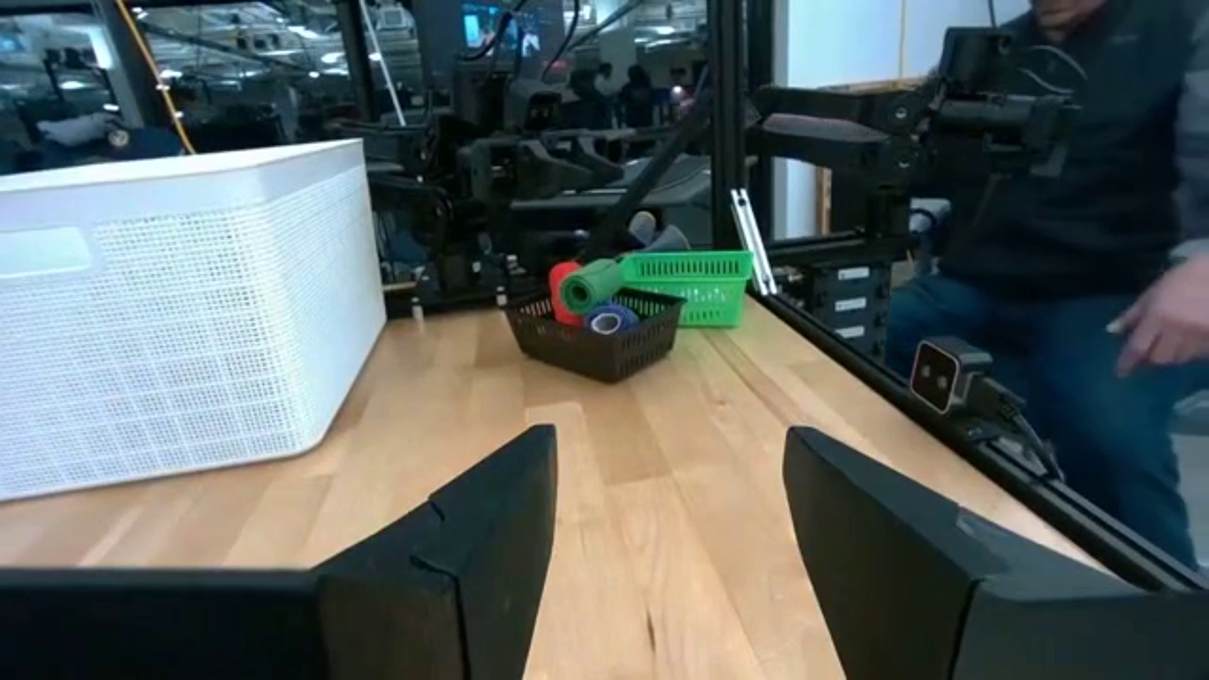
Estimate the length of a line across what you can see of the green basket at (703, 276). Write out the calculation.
Physical span ≈ 10.7 cm
Edges: (635, 289), (745, 289)
Span in pixels = 745 − 635 = 110 px
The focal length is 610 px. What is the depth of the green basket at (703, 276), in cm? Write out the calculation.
Distance = focal length × physical span ÷ span in pixels = 610 × 10.7 ÷ 110 = 59.3 cm
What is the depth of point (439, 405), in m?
0.528
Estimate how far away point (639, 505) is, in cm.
35.6
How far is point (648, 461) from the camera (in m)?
0.396
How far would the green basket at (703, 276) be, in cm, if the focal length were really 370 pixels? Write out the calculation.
Distance = focal length × physical span ÷ span in pixels = 370 × 10.7 ÷ 110 = 36.0 cm
